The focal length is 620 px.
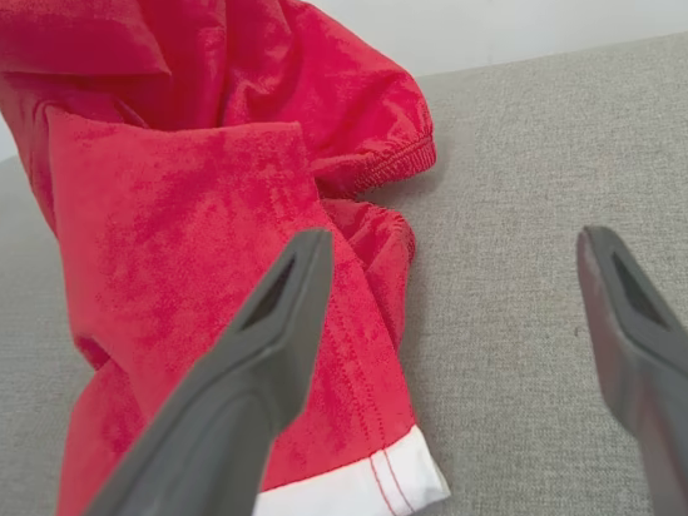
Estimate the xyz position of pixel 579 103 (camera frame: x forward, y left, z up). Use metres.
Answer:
(0.320, -0.129, 0.085)

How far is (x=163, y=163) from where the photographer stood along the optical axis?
0.741 feet

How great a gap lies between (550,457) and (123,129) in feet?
0.592

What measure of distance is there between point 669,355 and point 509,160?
0.236 m

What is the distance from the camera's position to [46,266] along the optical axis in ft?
1.284

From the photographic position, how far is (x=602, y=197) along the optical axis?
0.253m

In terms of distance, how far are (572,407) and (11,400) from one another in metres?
0.246

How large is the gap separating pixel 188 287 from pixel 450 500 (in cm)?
11.0

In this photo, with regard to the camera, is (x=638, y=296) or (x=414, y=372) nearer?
(x=638, y=296)

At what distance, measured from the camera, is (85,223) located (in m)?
0.228

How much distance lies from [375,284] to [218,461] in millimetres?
166

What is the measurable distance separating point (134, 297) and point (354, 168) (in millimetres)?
112

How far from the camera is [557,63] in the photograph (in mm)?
379

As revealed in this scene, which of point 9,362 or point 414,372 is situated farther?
point 9,362

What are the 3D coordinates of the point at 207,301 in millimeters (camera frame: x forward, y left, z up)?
(222, 44, -14)

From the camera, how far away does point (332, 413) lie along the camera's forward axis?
20.4 centimetres

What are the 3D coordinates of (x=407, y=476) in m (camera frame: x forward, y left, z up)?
(0.196, -0.020, -0.066)

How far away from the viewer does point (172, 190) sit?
227 mm

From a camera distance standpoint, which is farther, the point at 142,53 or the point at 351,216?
the point at 351,216

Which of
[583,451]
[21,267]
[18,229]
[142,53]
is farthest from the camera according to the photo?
[18,229]

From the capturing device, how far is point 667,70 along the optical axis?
1.036 ft

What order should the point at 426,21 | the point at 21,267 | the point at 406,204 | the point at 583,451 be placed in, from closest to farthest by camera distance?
the point at 583,451 < the point at 406,204 < the point at 21,267 < the point at 426,21

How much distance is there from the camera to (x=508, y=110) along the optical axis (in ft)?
1.117
